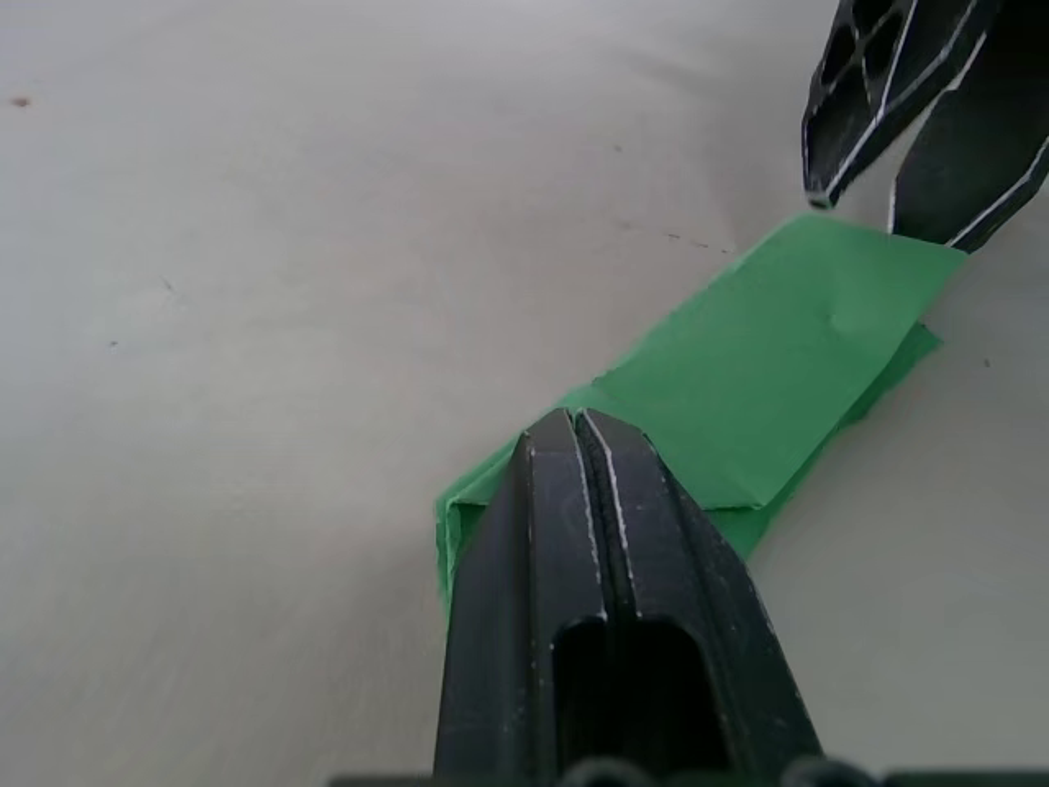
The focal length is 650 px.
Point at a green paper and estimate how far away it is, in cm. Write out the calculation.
Pixel: (777, 356)
Endpoints: (710, 286), (858, 418)
Size in the image = √((858 − 710)² + (418 − 286)²) = 198 px
Physical size ≈ 3.9 cm
Distance from the camera = focal length × physical size / size in the image = 650 × 3.9 / 198 = 12.8 cm
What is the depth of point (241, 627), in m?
0.09
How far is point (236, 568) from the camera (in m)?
0.10
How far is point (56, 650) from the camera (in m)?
0.09
